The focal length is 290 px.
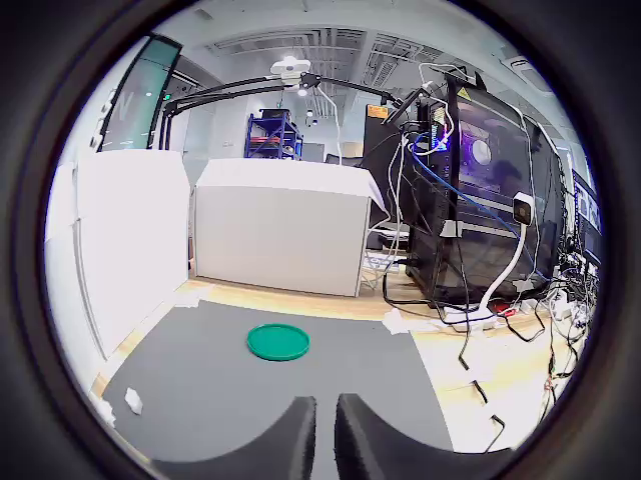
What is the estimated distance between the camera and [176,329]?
0.347 metres

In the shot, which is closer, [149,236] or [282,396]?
[282,396]

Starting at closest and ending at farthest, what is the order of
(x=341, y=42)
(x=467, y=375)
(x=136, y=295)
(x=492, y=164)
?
1. (x=467, y=375)
2. (x=136, y=295)
3. (x=492, y=164)
4. (x=341, y=42)

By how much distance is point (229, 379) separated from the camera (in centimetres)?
27.1

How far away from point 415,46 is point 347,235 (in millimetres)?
3315

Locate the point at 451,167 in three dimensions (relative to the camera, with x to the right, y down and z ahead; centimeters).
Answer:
(23.0, -14.6, 44.2)

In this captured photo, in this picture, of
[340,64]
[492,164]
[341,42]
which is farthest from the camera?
[340,64]

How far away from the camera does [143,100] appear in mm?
1755

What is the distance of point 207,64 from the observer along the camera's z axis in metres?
2.472

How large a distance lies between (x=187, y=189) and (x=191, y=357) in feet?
1.120

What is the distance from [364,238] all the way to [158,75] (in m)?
3.003

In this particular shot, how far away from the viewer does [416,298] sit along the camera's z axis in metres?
0.548

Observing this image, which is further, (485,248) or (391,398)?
(485,248)

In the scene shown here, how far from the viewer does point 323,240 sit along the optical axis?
51.1cm

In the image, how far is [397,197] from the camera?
63.6cm

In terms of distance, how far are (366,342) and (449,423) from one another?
0.205m

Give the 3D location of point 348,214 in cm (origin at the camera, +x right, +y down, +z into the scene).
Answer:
(4.2, -5.8, 49.5)

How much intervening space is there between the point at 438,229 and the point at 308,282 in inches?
10.53

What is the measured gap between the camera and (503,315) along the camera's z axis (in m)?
0.439

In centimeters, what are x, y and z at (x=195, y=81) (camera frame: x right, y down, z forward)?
(-182.2, -238.6, 276.7)

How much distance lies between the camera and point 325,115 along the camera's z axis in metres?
4.544

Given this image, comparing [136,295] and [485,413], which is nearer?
[485,413]

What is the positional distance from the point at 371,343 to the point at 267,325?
15.1 centimetres
